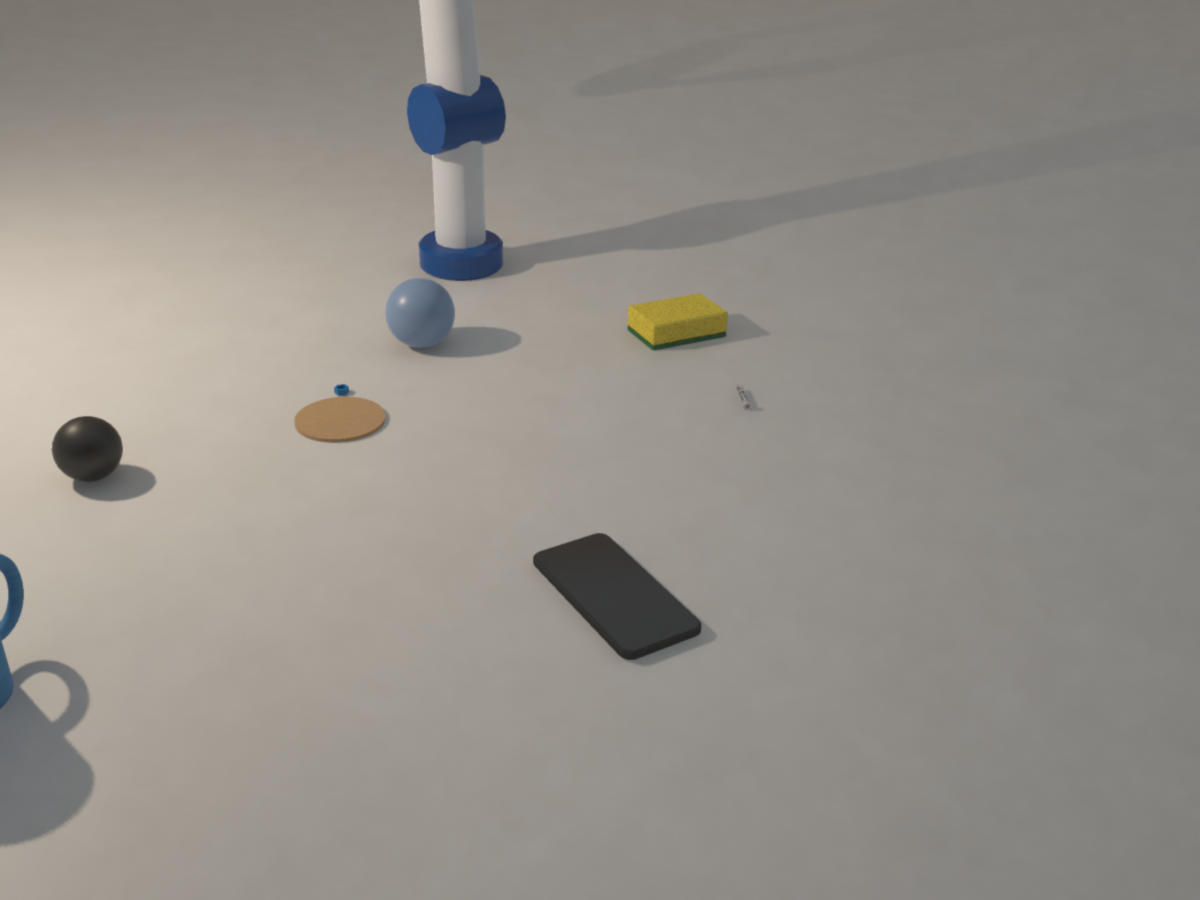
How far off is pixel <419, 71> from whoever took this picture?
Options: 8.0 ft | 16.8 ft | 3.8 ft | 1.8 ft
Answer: 8.0 ft
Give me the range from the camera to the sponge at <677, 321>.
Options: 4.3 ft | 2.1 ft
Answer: 4.3 ft
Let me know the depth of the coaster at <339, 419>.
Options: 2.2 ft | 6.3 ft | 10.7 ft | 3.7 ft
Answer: 3.7 ft
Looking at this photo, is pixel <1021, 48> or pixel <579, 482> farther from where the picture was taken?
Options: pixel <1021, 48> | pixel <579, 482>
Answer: pixel <1021, 48>
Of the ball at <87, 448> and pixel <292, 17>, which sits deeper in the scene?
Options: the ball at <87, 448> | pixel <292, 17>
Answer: pixel <292, 17>
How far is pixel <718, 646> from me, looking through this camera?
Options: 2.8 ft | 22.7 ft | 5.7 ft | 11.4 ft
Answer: 2.8 ft
